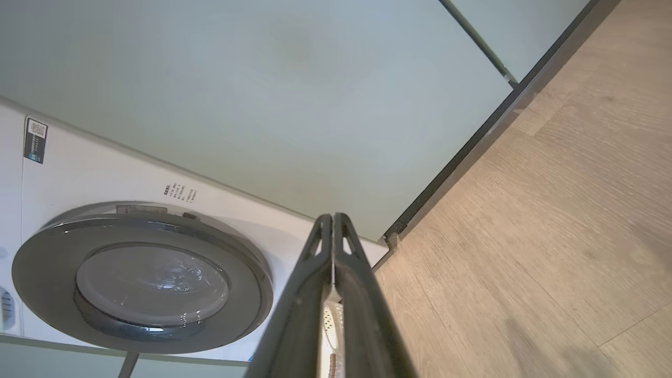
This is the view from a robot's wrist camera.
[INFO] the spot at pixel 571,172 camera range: 0.399 m.
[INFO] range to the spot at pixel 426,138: 0.468 m.
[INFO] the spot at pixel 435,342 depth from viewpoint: 0.470 m.
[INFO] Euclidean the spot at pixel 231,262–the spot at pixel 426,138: 0.429 m.
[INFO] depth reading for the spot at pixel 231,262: 0.480 m.
